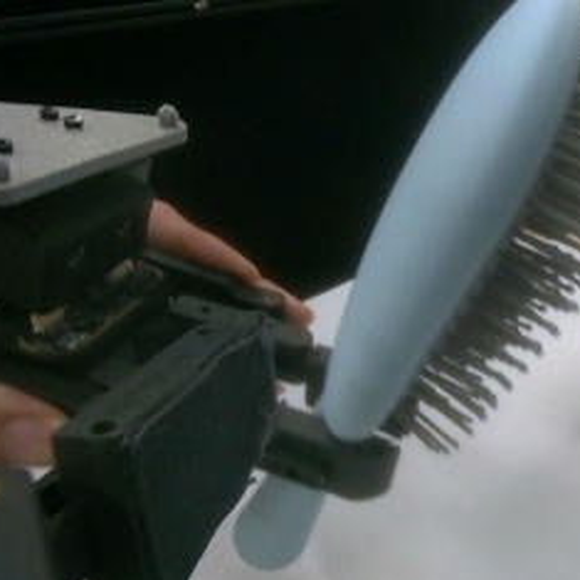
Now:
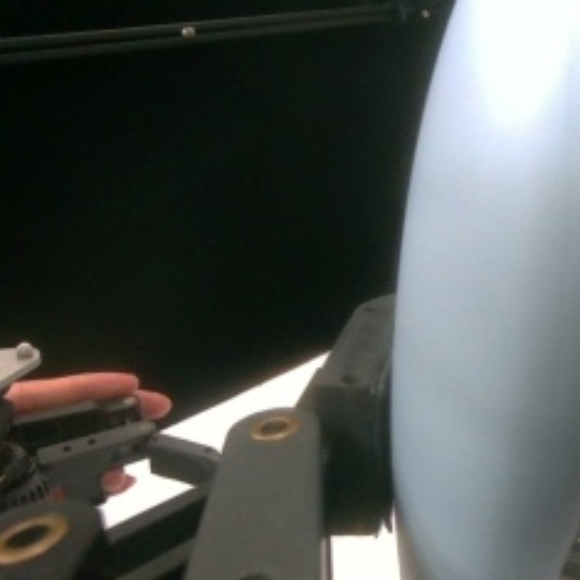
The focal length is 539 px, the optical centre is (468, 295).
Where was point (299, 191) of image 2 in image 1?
[316, 161]
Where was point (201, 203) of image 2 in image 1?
[221, 175]
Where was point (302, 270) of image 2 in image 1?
[322, 240]
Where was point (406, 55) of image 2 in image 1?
[413, 23]
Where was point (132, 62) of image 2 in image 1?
[149, 37]
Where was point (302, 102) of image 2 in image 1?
[314, 72]
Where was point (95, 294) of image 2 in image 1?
hidden
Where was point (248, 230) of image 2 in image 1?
[268, 201]
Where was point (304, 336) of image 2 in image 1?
hidden
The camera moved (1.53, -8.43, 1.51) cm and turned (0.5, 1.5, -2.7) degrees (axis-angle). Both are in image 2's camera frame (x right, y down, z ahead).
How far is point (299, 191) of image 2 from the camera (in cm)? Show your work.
In image 1: (316, 161)
Lens distortion: small
With the camera's turn undone = (316, 161) rotated by (-0.5, -1.5, 2.7) degrees = (307, 158)
Parallax in y = 158 − 191 = -33 px
Pixels from centre = 158 − 295 = -137 px
Depth = (focal length × move down − pixels from centre × move ahead) ÷ parallax = (539 × (-8.43) − (-137) × 1.51) ÷ (-33) = (-4543.77 − (-206.87)) ÷ (-33) = -4336.9 ÷ (-33) = 131.4 cm
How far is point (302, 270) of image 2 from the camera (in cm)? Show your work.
In image 1: (322, 240)
Lens distortion: small
With the camera's turn undone = (322, 240) rotated by (-0.5, -1.5, 2.7) degrees = (310, 237)
Parallax in y = 237 − 270 = -33 px
Pixels from centre = 237 − 295 = -58 px
Depth = (focal length × move down − pixels from centre × move ahead) ÷ parallax = (539 × (-8.43) − (-58) × 1.51) ÷ (-33) = (-4543.77 − (-87.58)) ÷ (-33) = -4456.19 ÷ (-33) = 135.0 cm
